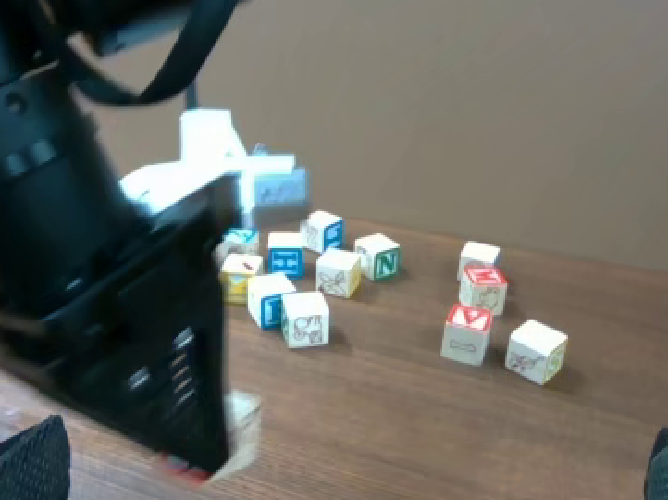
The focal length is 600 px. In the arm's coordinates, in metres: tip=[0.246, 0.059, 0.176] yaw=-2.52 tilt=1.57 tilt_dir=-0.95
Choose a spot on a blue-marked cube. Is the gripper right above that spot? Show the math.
Blue-marked cube: at (272, 286)
Where the gripper would land: below the image
Error right in the image ≈ -0.058 m
Error up in the image ≈ 0.335 m
Image right, in the arm's axes = (cos(yaw), sin(yaw)) = (cos(-2.52), sin(-2.52)) = (-0.813, -0.582)
Image up, in the arm's axes = (-sin(yaw), cos(yaw)) = (0.582, -0.813)
Move = error right * image right + error up * image up = -0.058 * (-0.813, -0.582) + 0.335 * (0.582, -0.813) = (0.242, -0.239) m
New position = tip + move = (0.246, 0.059) + (0.242, -0.239) = (0.488, -0.180) m
Length of the move = sqrt(0.242^2 + (-0.239)^2) = 0.340 m
Lined up (within 0.02 m)? 0.340 >= 0.02, so no
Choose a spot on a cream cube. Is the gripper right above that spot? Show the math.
Cream cube: at (535, 356)
Where the gripper would land: below the image
Error right in the image ≈ 0.132 m
Error up in the image ≈ 0.272 m
Image right, in the arm's axes = (cos(yaw), sin(yaw)) = (cos(-2.52), sin(-2.52)) = (-0.813, -0.582)
Image up, in the arm's axes = (-sin(yaw), cos(yaw)) = (0.582, -0.813)
Move = error right * image right + error up * image up = 0.132 * (-0.813, -0.582) + 0.272 * (0.582, -0.813) = (0.051, -0.298) m
New position = tip + move = (0.246, 0.059) + (0.051, -0.298) = (0.297, -0.239) m
Length of the move = sqrt(0.051^2 + (-0.298)^2) = 0.302 m
Lined up (within 0.02 m)? 0.302 >= 0.02, so no
